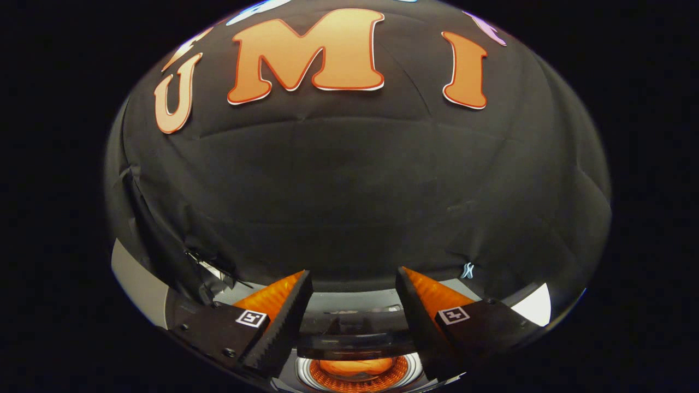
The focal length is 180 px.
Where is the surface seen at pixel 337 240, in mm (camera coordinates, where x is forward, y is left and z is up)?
(595, 60, -163)

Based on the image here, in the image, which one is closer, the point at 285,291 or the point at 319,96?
the point at 285,291

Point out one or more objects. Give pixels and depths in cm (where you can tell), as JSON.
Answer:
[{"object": "dark see-through lid", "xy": [354, 340]}, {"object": "grey panel", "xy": [137, 283]}, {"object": "washing machine", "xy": [354, 305], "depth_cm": 71.5}, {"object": "black booth wall", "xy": [354, 180], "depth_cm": 46.3}, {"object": "small pale clip", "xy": [467, 270], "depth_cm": 87.2}]

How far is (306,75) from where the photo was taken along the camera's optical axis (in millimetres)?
277

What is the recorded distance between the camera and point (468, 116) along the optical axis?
0.361 m

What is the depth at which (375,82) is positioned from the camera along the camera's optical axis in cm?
30.4

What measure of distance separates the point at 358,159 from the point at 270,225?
0.378 m

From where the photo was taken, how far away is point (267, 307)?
78mm

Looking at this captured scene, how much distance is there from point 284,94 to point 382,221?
19.66 inches

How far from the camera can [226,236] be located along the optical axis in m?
0.567

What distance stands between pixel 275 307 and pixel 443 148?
0.510m

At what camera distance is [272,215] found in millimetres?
513

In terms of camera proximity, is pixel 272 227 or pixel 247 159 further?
pixel 272 227

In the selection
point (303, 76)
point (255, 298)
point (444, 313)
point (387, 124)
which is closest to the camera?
point (444, 313)

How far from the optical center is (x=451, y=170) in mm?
466

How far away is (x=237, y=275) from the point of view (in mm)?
762

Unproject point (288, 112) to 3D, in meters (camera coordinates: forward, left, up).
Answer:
(0.333, 0.151, 0.226)

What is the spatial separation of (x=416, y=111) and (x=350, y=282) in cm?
85.9
